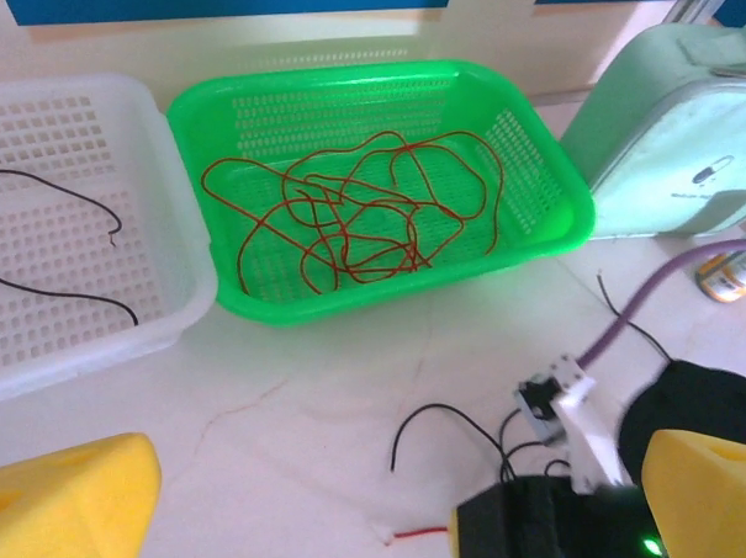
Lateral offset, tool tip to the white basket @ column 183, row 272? Left by 165 mm
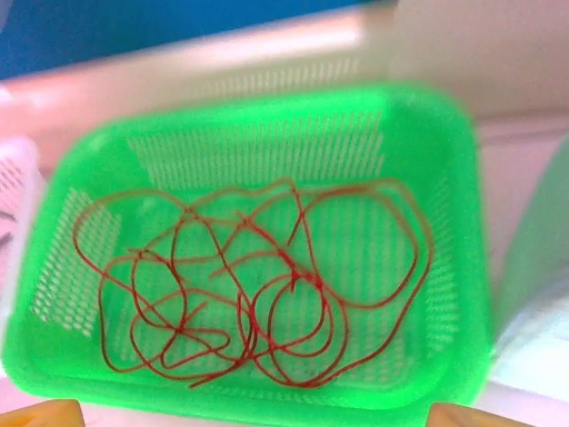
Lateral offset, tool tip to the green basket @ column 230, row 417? Left by 14 mm
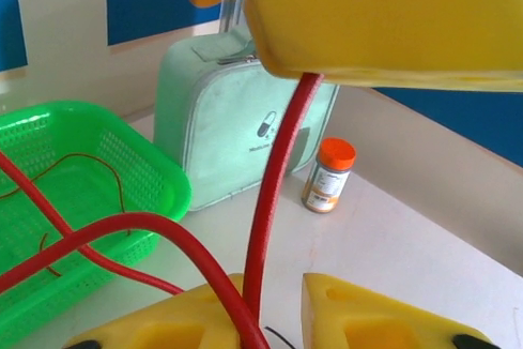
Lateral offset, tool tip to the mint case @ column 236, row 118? Left by 44 mm
